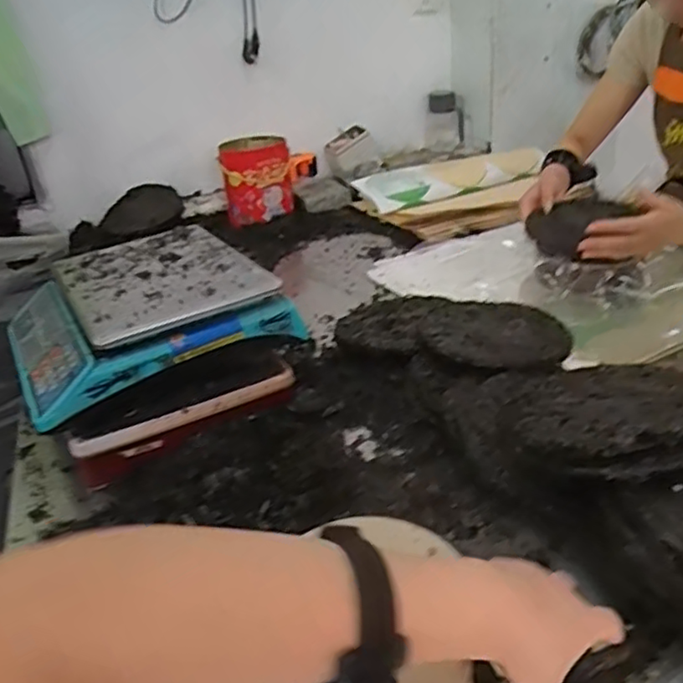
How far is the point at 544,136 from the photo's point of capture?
181.8 cm

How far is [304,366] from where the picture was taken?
0.89 m

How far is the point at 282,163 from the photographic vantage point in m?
1.45

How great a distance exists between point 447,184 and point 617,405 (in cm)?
101.7

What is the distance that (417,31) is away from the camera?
1809 mm

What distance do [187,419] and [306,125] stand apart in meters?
1.23

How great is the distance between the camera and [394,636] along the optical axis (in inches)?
11.12

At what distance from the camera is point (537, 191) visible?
1142 mm

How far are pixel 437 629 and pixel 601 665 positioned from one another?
0.861ft

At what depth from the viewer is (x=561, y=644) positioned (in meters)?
0.34

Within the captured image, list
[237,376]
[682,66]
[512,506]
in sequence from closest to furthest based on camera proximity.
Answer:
1. [512,506]
2. [237,376]
3. [682,66]

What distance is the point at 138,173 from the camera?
1.56 m

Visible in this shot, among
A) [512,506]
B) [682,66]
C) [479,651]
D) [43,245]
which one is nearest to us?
[479,651]

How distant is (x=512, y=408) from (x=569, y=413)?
0.07 meters

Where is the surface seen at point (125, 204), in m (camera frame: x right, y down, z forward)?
(-0.529, -0.335, 1.542)

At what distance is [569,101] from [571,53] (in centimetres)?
13.1

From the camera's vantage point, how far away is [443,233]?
4.233 ft

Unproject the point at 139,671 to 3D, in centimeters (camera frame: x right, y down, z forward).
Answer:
(-7.2, 11.8, 22.5)

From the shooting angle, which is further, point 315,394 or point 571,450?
point 315,394

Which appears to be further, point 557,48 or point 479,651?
point 557,48

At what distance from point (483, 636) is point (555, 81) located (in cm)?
173.7

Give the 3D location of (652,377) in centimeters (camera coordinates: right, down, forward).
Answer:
(32.3, 3.8, 65.6)
